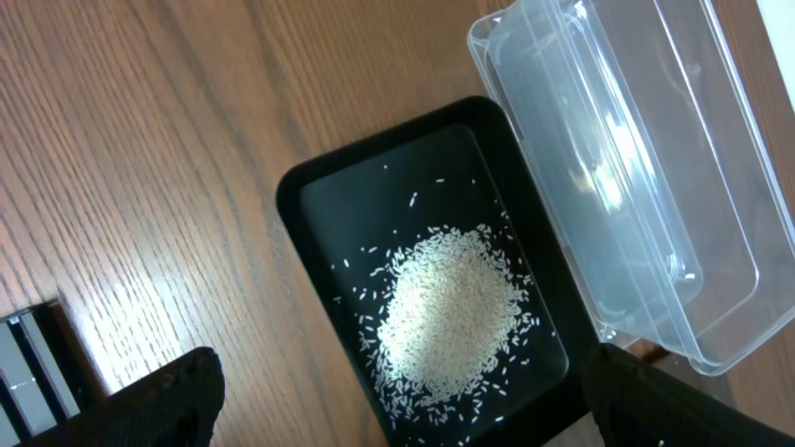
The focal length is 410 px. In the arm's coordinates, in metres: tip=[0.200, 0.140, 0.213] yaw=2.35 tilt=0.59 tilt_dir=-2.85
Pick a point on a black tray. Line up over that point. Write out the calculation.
Black tray: pixel (343, 194)
Going straight down, the gripper lands at: (314, 285)
Error right in the picture ≈ 0.021 m
Error up in the picture ≈ 0.069 m
Picture right, in the arm's axes = (cos(yaw), sin(yaw)) = (cos(2.35), sin(2.35)) = (-0.703, 0.711)
Picture up, in the arm's axes = (-sin(yaw), cos(yaw)) = (-0.711, -0.703)
Move = error right × picture right + error up × picture up = 0.021 × (-0.703, 0.711) + 0.069 × (-0.711, -0.703) = (-0.064, -0.034) m
Goal = tip + move = (0.200, 0.140) + (-0.064, -0.034) = (0.136, 0.106) m
Length of the move = √((-0.064)² + (-0.034)²) = 0.072 m
Lined up before moving (within 0.02 m)? 0.072 ≥ 0.02, so no
